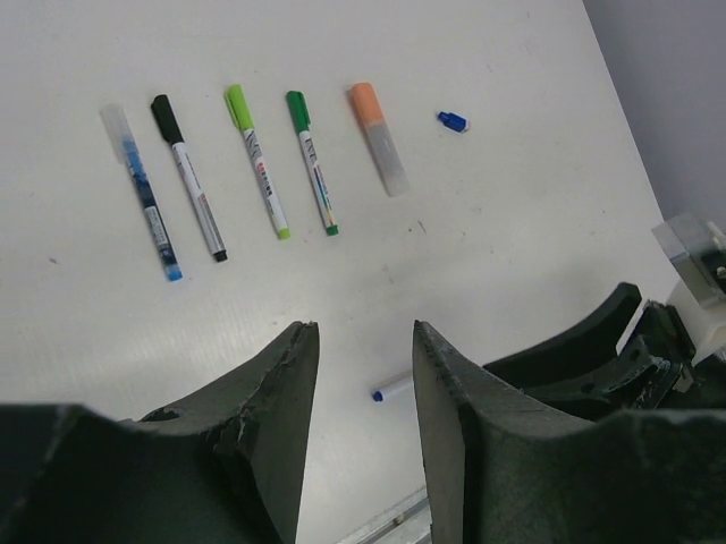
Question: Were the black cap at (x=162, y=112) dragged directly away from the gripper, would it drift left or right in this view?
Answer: left

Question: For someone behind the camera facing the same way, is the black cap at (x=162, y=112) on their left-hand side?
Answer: yes

